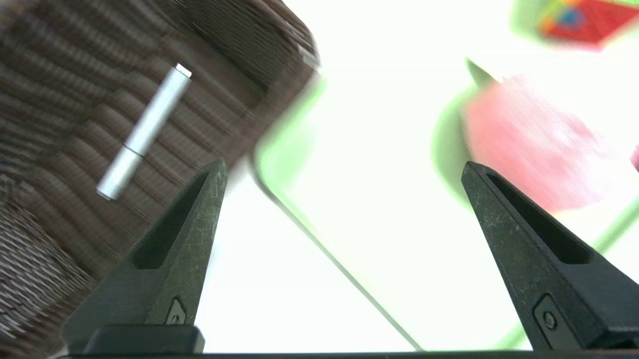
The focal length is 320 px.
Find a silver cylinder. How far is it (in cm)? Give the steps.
Position in the image: (144, 131)
Edges: (104, 198), (185, 68)
Size in the image = sqrt((185 - 104)^2 + (198 - 68)^2) = 153 px
Physical size: about 14.3 cm
Distance = focal length * physical size / size in the image = 320 * 14.3 / 153 = 29.9 cm
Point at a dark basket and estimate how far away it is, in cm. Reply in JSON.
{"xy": [60, 149], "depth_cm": 30.2}
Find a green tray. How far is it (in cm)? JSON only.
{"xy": [287, 135], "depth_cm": 30.0}
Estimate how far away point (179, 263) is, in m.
0.08
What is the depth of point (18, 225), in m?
0.28
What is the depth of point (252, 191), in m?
0.30
